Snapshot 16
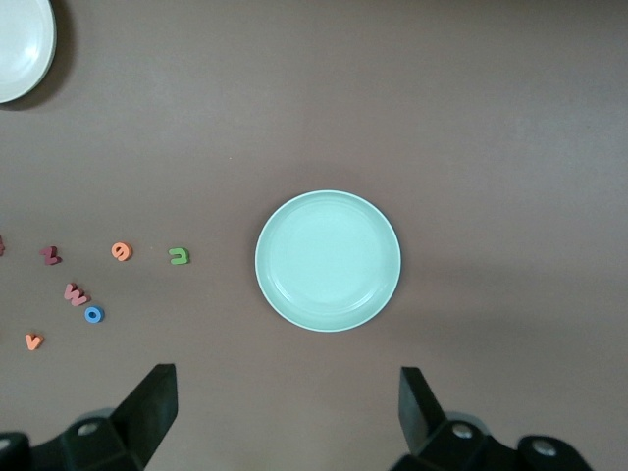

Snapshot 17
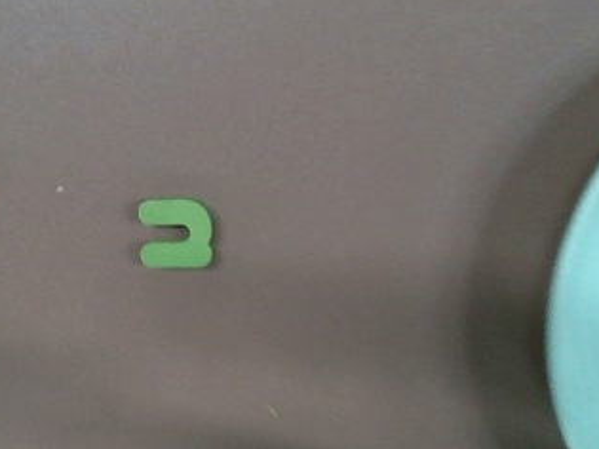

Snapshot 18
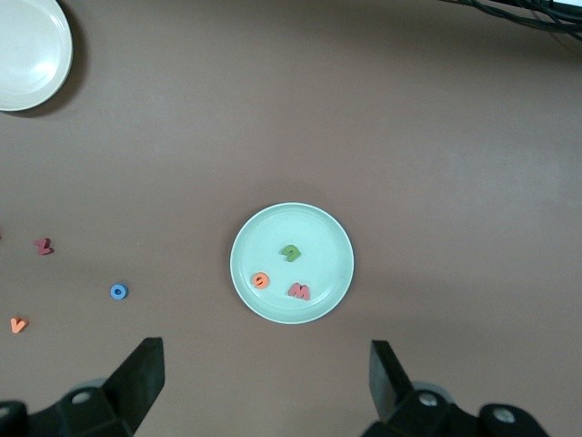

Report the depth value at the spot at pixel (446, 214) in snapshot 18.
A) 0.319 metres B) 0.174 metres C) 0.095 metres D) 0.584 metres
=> D)
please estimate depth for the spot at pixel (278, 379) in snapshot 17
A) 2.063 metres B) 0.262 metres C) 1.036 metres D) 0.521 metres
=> B)
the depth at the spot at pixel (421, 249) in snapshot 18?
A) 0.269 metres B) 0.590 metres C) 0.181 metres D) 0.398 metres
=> B)
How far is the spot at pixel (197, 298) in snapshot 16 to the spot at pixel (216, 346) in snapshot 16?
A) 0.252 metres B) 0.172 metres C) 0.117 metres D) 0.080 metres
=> D)
